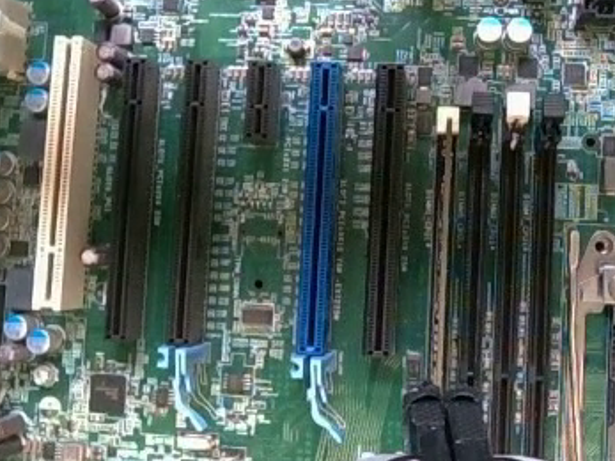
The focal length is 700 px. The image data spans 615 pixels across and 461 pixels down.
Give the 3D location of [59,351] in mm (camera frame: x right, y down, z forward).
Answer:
(-80, 39, 237)

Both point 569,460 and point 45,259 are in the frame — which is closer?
point 569,460

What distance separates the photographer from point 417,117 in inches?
8.62

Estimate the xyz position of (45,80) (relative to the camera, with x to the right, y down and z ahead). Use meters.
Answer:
(-0.083, -0.048, 0.233)

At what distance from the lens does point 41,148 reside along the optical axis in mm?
236

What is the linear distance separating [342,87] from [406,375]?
0.093m

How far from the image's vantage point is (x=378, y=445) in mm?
216

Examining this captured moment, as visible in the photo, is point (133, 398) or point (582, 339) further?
point (133, 398)

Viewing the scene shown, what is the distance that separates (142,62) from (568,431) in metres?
0.174

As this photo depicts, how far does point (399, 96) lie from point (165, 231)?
8.7cm

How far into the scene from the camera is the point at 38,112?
0.233m

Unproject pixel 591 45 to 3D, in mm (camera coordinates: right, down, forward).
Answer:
(89, -58, 210)

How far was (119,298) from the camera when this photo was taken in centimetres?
22.4

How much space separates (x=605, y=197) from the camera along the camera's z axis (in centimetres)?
20.7

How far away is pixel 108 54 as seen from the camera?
0.745 ft

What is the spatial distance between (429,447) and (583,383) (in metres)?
0.096

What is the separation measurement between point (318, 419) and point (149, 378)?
60 mm

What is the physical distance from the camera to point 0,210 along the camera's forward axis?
237 mm

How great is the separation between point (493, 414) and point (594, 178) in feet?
0.259

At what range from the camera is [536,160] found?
0.684ft

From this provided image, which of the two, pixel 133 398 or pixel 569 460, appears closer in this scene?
pixel 569 460
